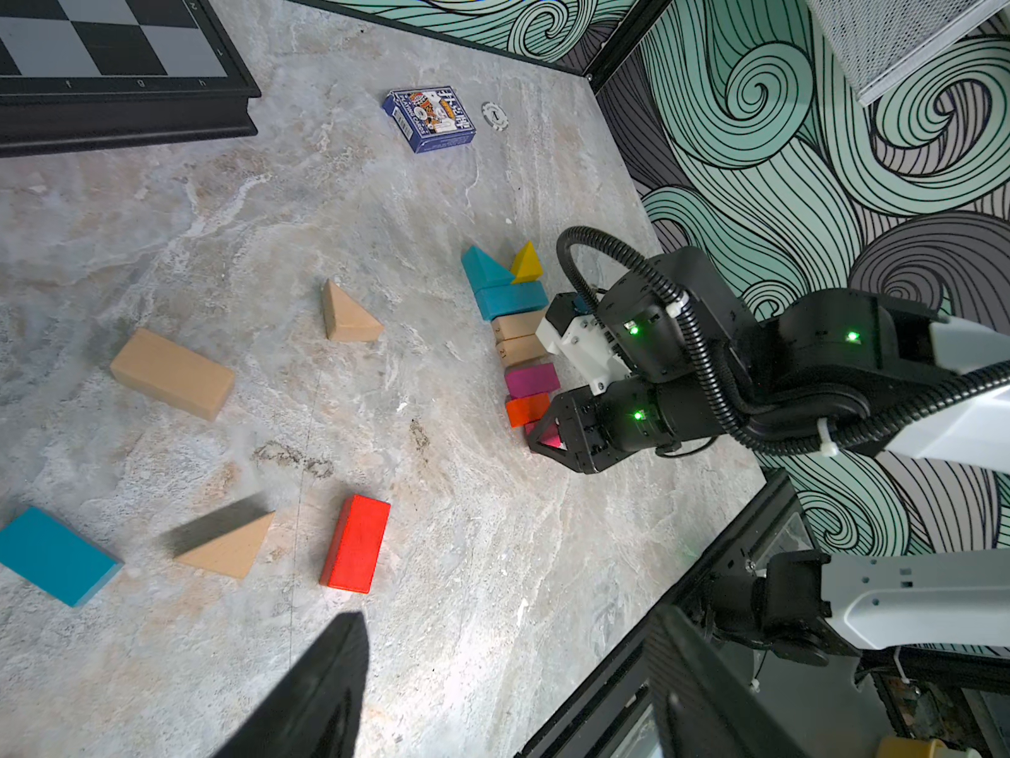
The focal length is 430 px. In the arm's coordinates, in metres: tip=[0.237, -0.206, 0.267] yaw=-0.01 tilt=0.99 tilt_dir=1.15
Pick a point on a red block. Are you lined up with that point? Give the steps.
Red block: pixel (350, 564)
Where the gripper would land if lowered straight down: (312, 595)
Offset right in the picture ≈ 0.017 m
Offset up in the picture ≈ 0.018 m
Picture right, in the arm's axes = (cos(yaw), sin(yaw)) = (cos(-0.01), sin(-0.01)) = (1.000, -0.010)
Picture up, in the arm's axes = (-sin(yaw), cos(yaw)) = (0.010, 1.000)
Move = offset right × picture right + offset up × picture up = 0.017 × (1.000, -0.010) + 0.018 × (0.010, 1.000) = (0.017, 0.018) m
Target = tip + move = (0.237, -0.206) + (0.017, 0.018) = (0.254, -0.188) m
Length of the move = √(0.017² + 0.018²) = 0.025 m
Lined up (within 0.02 m)? 0.025 ≥ 0.02, so no
